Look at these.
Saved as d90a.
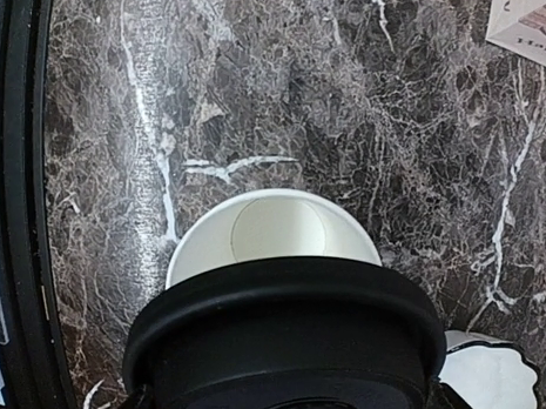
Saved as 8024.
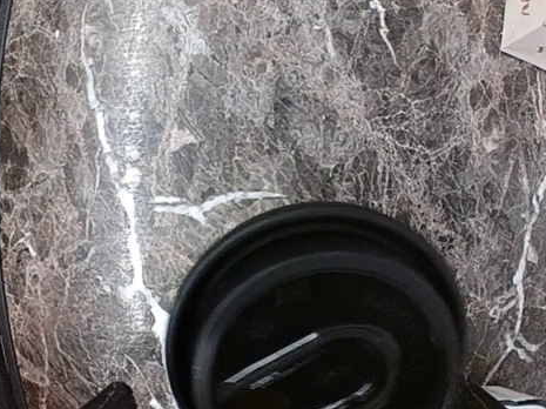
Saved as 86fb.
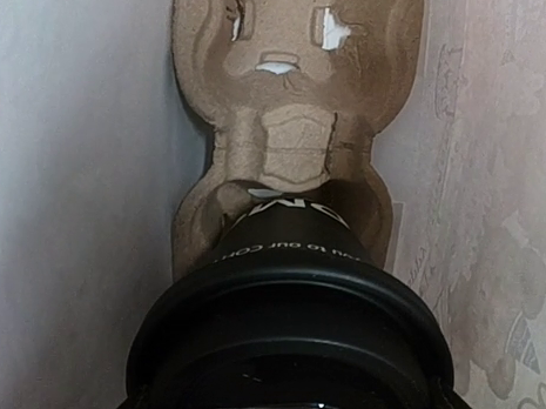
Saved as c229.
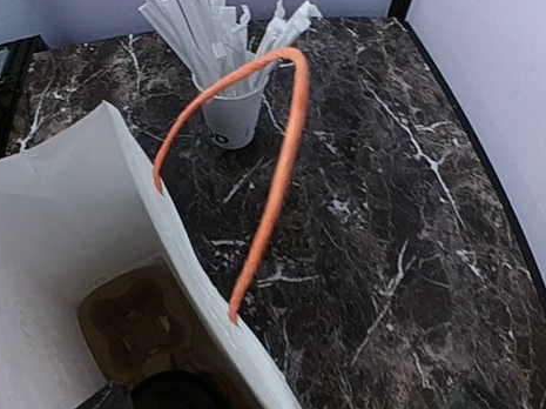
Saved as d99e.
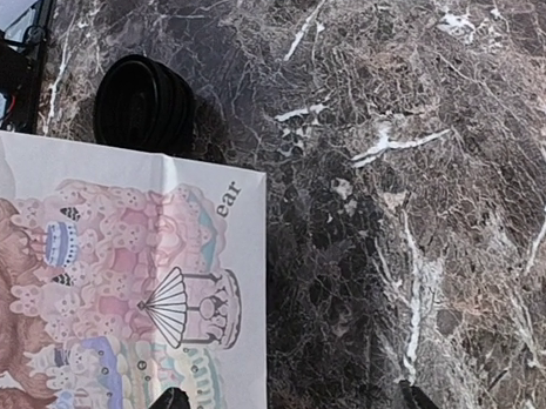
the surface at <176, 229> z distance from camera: 17.8 cm
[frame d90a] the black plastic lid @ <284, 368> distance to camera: 7.4 cm
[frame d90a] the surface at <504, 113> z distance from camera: 24.3 cm
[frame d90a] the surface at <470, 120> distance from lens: 24.5 cm
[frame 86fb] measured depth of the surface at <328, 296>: 7.9 cm
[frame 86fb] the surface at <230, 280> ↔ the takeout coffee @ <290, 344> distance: 1.9 cm
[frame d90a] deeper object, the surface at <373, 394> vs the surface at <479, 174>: the surface at <479, 174>
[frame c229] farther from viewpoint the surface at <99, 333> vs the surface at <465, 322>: the surface at <465, 322>
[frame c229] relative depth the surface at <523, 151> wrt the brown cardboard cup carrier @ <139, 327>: 11.0 cm
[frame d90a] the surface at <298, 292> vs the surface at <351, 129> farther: the surface at <351, 129>
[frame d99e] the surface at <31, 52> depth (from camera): 50.1 cm
